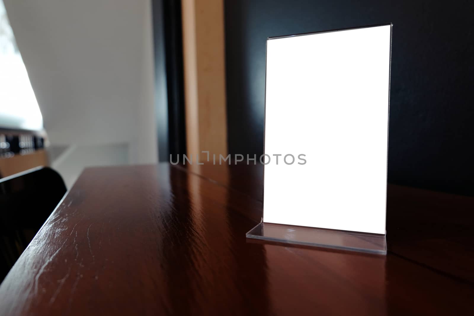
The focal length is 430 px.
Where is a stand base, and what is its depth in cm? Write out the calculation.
Position in the image: (320, 237)
Edge pixels: (250, 230), (386, 244)
Size in the image = sqrt((386 - 250)^2 + (244 - 230)^2) = 137 px
Physical size ≈ 10.0 cm
Distance from the camera = focal length * physical size / size in the image = 430 * 10.0 / 137 = 31.4 cm
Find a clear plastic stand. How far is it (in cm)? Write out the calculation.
Position in the image: (328, 139)
Edge pixels: (320, 247), (334, 30)
Size in the image = sqrt((334 - 320)^2 + (247 - 30)^2) = 217 px
Physical size ≈ 16.0 cm
Distance from the camera = focal length * physical size / size in the image = 430 * 16.0 / 217 = 31.7 cm
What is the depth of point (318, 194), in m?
0.327
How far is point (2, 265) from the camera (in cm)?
44.5
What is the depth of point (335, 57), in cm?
31.2
